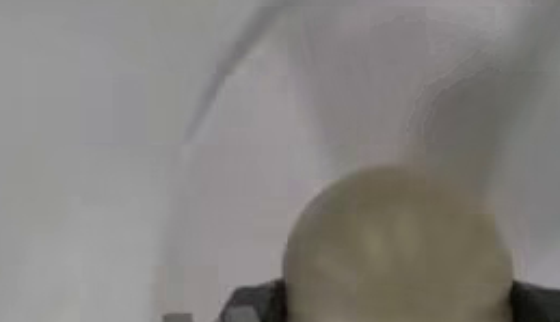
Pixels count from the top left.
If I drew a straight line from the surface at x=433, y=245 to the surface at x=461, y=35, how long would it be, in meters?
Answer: 0.099 meters.
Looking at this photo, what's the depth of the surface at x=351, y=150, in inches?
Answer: 11.6 inches.
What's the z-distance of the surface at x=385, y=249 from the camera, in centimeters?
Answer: 21.8 centimeters.
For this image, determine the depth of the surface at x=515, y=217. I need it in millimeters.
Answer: 290 millimeters.
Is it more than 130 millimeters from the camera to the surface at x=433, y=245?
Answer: Yes.
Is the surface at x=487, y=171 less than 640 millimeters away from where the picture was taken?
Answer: Yes.
